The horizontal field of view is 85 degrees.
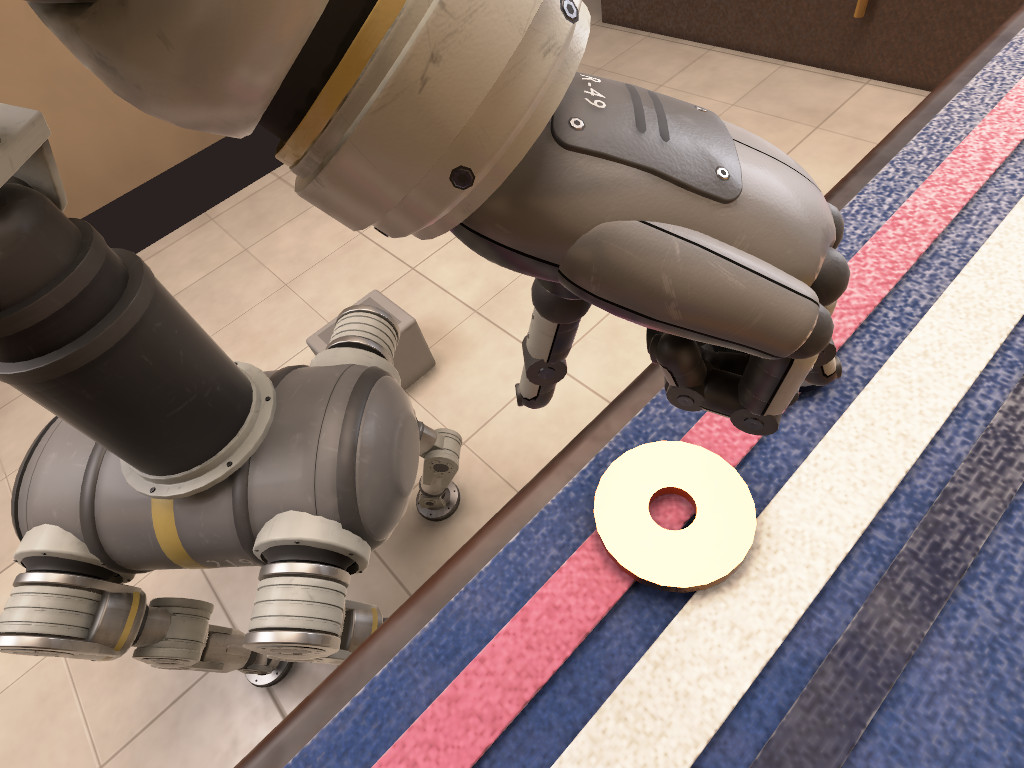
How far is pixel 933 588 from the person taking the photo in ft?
1.03

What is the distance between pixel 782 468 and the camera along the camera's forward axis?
37.7cm

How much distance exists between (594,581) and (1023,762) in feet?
0.71

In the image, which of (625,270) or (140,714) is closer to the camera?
(625,270)

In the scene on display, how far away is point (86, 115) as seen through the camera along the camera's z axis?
2.15m

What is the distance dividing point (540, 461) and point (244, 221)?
1532 millimetres

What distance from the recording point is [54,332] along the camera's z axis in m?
0.48

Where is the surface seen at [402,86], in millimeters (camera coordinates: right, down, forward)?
(-15, -41, 78)

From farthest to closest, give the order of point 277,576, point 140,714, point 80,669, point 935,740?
point 80,669 > point 140,714 > point 277,576 > point 935,740

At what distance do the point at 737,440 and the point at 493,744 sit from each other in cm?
24.5

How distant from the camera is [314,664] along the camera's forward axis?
107.4cm

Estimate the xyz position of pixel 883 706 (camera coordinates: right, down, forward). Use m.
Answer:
(0.193, 0.167, 0.292)

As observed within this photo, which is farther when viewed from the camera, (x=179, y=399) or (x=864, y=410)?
(x=179, y=399)

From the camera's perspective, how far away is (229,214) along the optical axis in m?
2.11

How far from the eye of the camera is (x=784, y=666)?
1.018 feet

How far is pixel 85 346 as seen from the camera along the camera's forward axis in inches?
19.30

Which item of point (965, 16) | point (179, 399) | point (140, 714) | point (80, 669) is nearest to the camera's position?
point (179, 399)

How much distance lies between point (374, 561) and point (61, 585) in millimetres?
574

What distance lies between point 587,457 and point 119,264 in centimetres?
47.4

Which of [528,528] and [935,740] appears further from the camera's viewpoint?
[528,528]

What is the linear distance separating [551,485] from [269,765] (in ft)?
0.80

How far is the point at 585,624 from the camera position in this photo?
0.34m

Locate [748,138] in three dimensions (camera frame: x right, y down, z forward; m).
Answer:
(0.052, -0.054, 0.125)
